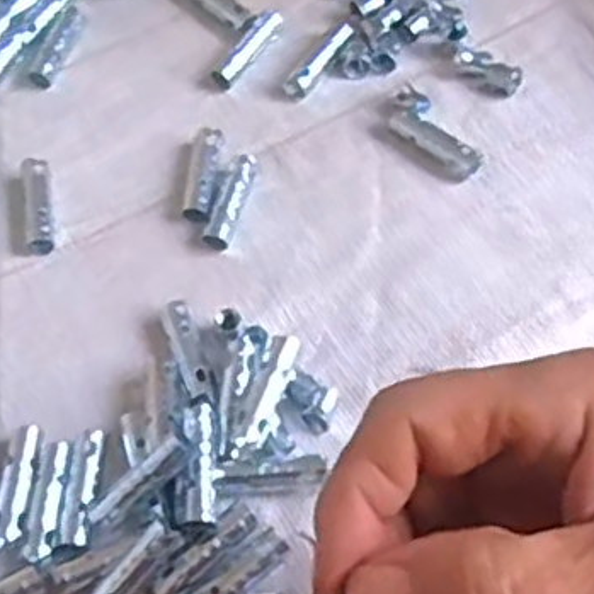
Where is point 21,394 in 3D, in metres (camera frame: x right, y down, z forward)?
(-0.096, 0.034, 0.356)

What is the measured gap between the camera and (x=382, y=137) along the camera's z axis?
40.7 centimetres

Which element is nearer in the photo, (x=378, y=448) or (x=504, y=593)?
(x=504, y=593)

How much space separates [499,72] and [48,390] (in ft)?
0.708

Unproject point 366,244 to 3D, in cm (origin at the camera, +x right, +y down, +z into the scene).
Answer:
(2.6, -2.0, 38.3)

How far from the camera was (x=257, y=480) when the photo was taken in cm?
32.9

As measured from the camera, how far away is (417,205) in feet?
1.281

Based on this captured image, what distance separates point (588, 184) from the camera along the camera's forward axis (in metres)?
0.394

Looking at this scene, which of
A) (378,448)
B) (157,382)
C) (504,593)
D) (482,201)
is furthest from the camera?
(482,201)

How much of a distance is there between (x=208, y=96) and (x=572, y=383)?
0.817ft

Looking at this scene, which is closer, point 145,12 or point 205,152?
point 205,152

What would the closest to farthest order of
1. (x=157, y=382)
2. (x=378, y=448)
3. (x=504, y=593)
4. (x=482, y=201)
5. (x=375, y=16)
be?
(x=504, y=593)
(x=378, y=448)
(x=157, y=382)
(x=482, y=201)
(x=375, y=16)

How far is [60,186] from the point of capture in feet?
1.308

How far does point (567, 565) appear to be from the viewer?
195 millimetres

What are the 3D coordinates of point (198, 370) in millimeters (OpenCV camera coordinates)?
(-33, 25, 348)

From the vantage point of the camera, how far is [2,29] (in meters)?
0.434

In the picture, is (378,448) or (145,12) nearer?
(378,448)

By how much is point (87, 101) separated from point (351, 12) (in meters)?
0.117

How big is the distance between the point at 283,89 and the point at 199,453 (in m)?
0.170

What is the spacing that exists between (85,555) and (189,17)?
237 mm

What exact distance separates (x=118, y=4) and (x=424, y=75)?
13.9 cm

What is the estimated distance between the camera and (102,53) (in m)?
0.437

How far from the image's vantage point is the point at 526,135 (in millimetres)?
405
